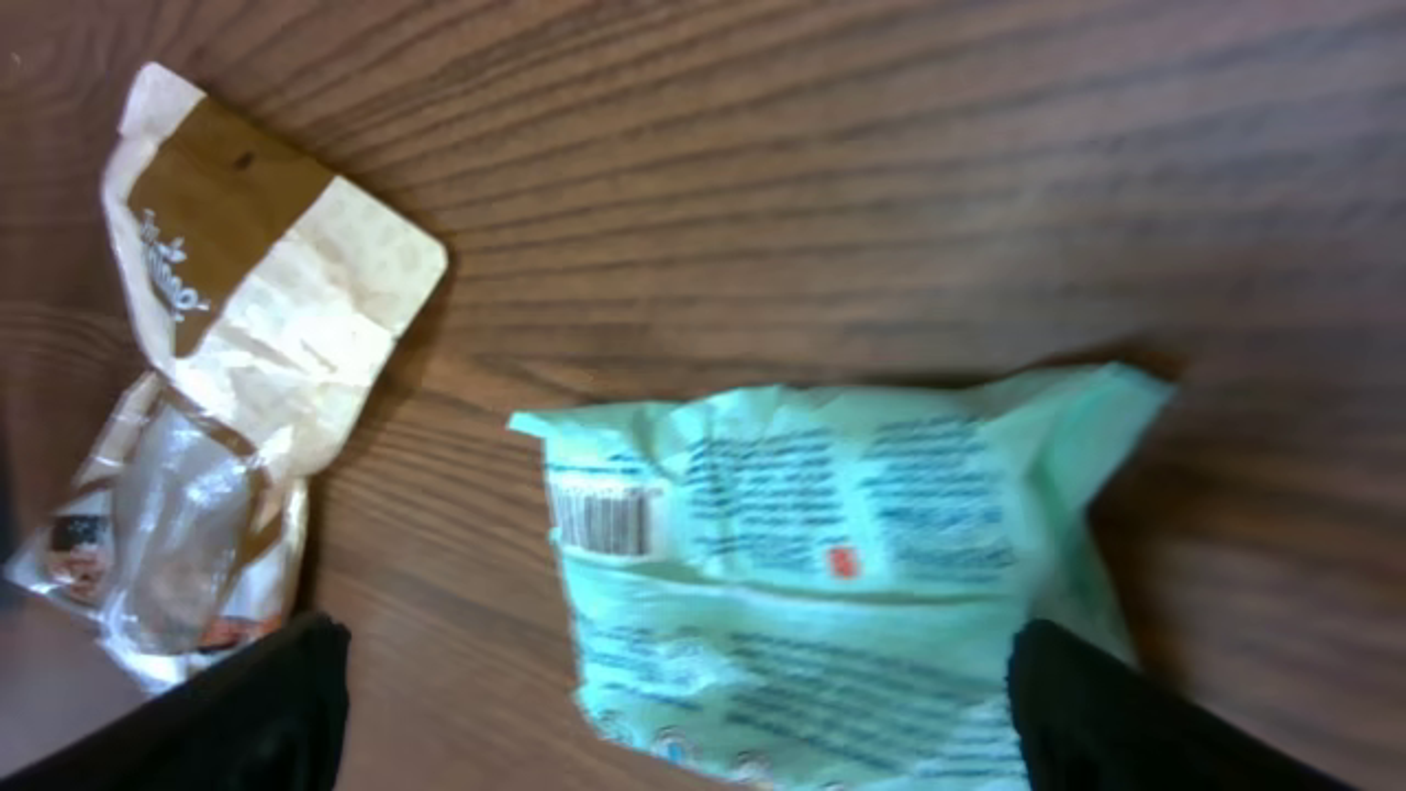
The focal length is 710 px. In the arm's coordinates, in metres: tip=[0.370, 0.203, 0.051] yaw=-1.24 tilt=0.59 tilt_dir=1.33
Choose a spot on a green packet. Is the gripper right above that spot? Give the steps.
Green packet: at (818, 537)
Spot straight below the gripper: (796, 569)
Offset right in the image ≈ 0.004 m
Offset up in the image ≈ 0.007 m
Image right, in the arm's axes = (cos(yaw), sin(yaw)) = (cos(-1.24), sin(-1.24)) = (0.325, -0.946)
Image up, in the arm's axes = (-sin(yaw), cos(yaw)) = (0.946, 0.325)
Move = offset right × image right + offset up × image up = 0.004 × (0.325, -0.946) + 0.007 × (0.946, 0.325) = (0.008, -0.002) m
Goal = tip + move = (0.370, 0.203) + (0.008, -0.002) = (0.378, 0.201) m
Length of the move = √(0.008² + (-0.002)²) = 0.008 m
Lined up (within 0.02 m)? 0.008 < 0.02, so yes
